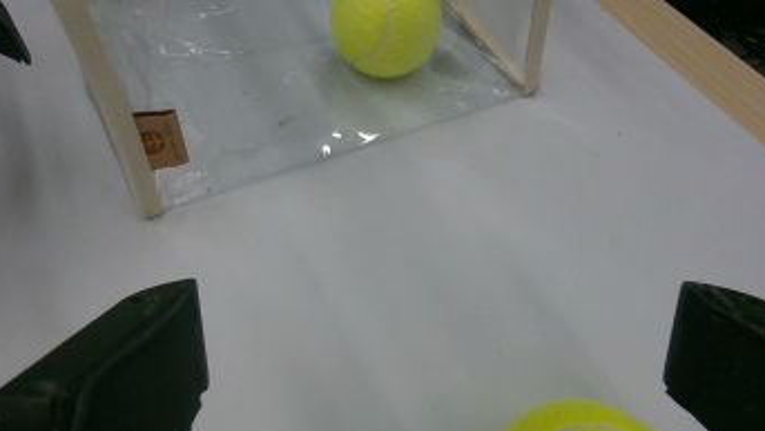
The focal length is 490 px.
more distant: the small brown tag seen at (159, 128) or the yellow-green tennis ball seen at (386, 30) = The yellow-green tennis ball.
